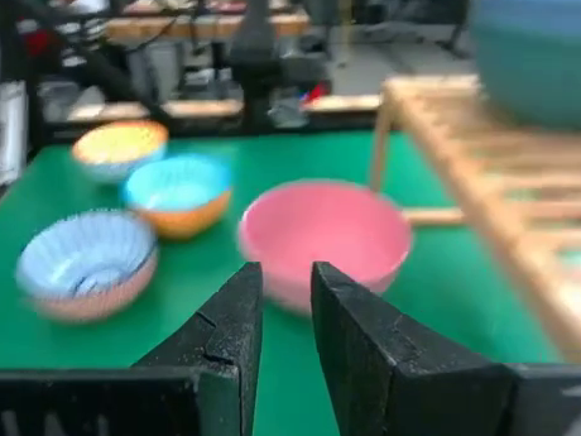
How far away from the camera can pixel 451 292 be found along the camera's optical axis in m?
0.414

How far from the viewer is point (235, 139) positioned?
0.693m

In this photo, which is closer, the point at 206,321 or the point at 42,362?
the point at 206,321

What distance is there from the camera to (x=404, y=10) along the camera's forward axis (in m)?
4.621

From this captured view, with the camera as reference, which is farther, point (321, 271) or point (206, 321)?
point (321, 271)

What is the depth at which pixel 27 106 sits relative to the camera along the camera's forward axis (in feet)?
2.026

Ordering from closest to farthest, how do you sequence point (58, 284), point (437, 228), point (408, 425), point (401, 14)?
point (408, 425)
point (58, 284)
point (437, 228)
point (401, 14)

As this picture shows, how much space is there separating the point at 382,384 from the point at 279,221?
0.355m

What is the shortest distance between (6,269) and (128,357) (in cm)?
19.2

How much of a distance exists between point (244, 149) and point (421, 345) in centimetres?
61.9

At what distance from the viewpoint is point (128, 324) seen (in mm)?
360

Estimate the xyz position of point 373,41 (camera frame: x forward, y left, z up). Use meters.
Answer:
(4.701, -0.913, 1.976)

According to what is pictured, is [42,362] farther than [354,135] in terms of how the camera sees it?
No

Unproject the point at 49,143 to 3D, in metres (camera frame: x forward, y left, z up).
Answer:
(0.666, 0.407, 0.126)

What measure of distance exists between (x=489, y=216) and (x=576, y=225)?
0.132ft

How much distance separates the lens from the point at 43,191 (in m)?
0.544

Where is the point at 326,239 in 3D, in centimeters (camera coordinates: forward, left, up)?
(43.6, -3.6, -2.2)

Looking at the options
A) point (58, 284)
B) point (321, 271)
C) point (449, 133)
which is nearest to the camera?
point (321, 271)

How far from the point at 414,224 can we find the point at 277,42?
334mm

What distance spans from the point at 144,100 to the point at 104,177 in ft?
0.635

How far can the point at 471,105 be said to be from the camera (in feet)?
1.175

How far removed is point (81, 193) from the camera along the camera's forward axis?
21.30 inches

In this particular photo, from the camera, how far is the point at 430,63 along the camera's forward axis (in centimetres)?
399.0
